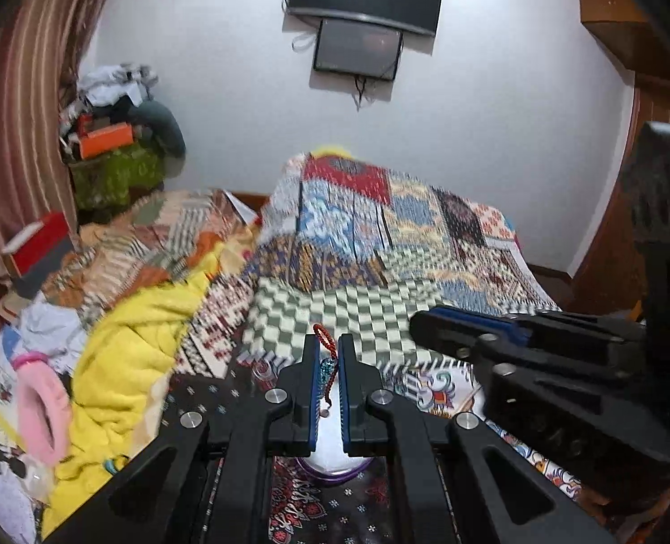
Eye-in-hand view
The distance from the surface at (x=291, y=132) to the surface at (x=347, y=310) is 1.27 meters.
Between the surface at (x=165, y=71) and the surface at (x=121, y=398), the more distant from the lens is the surface at (x=165, y=71).
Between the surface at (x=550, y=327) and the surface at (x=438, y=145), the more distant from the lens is the surface at (x=438, y=145).
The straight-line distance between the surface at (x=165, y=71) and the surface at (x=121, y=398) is 1.65 meters.
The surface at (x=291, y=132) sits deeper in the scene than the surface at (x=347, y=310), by 0.98 meters.
